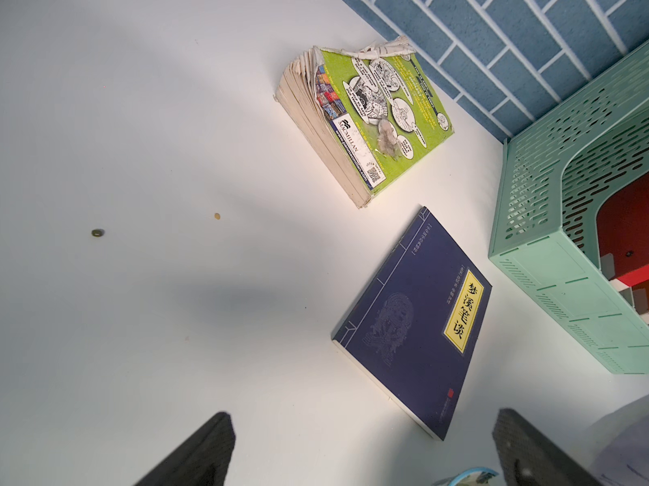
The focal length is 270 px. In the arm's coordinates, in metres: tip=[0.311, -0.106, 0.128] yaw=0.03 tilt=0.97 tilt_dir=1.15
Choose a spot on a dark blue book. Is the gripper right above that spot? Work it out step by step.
Dark blue book: pixel (412, 325)
Where the gripper would land: (274, 395)
Gap right in the picture ≈ 0.122 m
Gap up in the picture ≈ 0.052 m
Picture right, in the arm's axes = (cos(yaw), sin(yaw)) = (cos(0.03), sin(0.03)) = (1.000, 0.030)
Picture up, in the arm's axes = (-sin(yaw), cos(yaw)) = (-0.030, 1.000)
Move = gap right * picture right + gap up * picture up = 0.122 * (1.000, 0.030) + 0.052 * (-0.030, 1.000) = (0.120, 0.056) m
Goal = tip + move = (0.311, -0.106) + (0.120, 0.056) = (0.431, -0.050) m
Length of the move = sqrt(0.120^2 + 0.056^2) = 0.132 m
Lined up (within 0.02 m)? 0.132 >= 0.02, so no
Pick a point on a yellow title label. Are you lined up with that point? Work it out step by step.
Yellow title label: pixel (469, 296)
Where the gripper would land: (274, 395)
Gap right in the picture ≈ 0.207 m
Gap up in the picture ≈ 0.089 m
Picture right, in the arm's axes = (cos(yaw), sin(yaw)) = (cos(0.03), sin(0.03)) = (1.000, 0.030)
Picture up, in the arm's axes = (-sin(yaw), cos(yaw)) = (-0.030, 1.000)
Move = gap right * picture right + gap up * picture up = 0.207 * (1.000, 0.030) + 0.089 * (-0.030, 1.000) = (0.204, 0.095) m
Goal = tip + move = (0.311, -0.106) + (0.204, 0.095) = (0.515, -0.011) m
Length of the move = sqrt(0.204^2 + 0.095^2) = 0.225 m
Lined up (within 0.02 m)? 0.225 >= 0.02, so no
